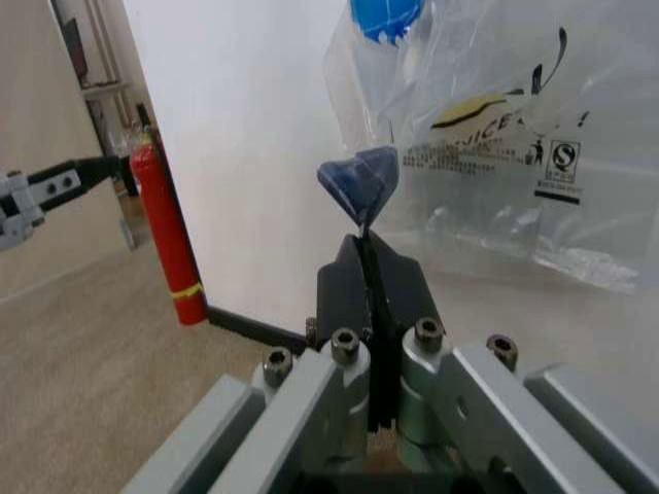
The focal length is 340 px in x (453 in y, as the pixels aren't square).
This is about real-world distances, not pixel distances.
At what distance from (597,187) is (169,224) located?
101.8 centimetres

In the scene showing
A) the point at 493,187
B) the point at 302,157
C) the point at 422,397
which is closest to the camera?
the point at 422,397

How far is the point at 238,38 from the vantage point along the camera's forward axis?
2.092 feet

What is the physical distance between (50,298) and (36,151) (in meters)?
0.55

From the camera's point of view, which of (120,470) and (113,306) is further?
(113,306)

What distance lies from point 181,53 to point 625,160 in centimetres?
80.4

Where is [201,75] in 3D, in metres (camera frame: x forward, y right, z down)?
(0.733, -0.273, -0.290)

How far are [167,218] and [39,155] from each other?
113.9cm

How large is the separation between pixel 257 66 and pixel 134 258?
1475mm

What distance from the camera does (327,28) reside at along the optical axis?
1.715ft

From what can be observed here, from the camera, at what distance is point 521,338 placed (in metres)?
0.49

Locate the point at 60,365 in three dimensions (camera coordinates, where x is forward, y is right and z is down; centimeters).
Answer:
(116.1, -92.9, 30.3)

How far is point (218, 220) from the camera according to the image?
0.87 metres

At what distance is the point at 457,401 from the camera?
7.6 centimetres

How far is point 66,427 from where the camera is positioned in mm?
928

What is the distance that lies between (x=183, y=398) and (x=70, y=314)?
882mm

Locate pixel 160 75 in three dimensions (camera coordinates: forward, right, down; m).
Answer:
(0.826, -0.411, -0.328)

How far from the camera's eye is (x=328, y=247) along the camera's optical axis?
66.4cm

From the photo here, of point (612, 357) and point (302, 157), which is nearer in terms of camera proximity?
point (612, 357)

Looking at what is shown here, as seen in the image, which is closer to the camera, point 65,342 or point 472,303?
point 472,303

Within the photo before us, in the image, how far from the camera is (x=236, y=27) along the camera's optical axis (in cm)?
63.1

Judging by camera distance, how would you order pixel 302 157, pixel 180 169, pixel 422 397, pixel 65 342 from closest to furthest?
pixel 422 397
pixel 302 157
pixel 180 169
pixel 65 342

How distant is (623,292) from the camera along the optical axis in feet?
1.32
